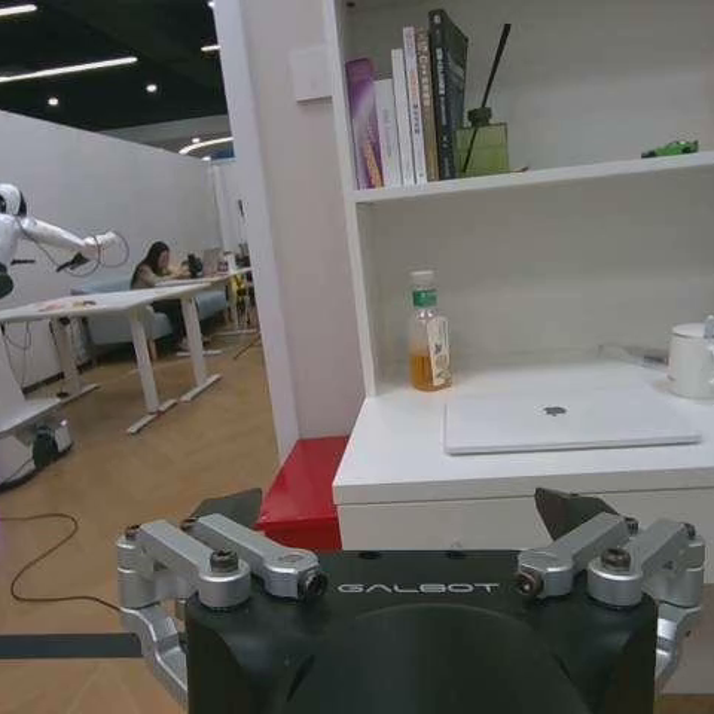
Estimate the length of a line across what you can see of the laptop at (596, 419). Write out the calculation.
Actual size ≈ 31.0 cm
Edges: (444, 426), (682, 416)
Size in the image = sqrt((682 - 444)^2 + (426 - 416)^2) = 238 px
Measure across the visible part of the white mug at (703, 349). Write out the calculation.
Actual size ≈ 10.8 cm
Edges: (703, 323), (703, 397)
Size in the image = 397 - 323 = 74 px
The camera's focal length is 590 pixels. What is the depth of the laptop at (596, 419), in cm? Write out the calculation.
Distance = focal length * actual size / size in the image = 590 * 31.0 / 238 = 76.8 cm
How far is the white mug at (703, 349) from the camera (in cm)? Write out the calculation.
Distance = focal length * actual size / size in the image = 590 * 10.8 / 74 = 86.1 cm
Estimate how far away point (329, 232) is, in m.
1.193
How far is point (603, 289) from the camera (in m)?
1.153
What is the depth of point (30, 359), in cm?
461.6
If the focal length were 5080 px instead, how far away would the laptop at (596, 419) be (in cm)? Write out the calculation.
Distance = focal length * actual size / size in the image = 5080 * 31.0 / 238 = 661.7 cm
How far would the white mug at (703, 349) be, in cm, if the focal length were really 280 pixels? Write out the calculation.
Distance = focal length * actual size / size in the image = 280 * 10.8 / 74 = 40.9 cm
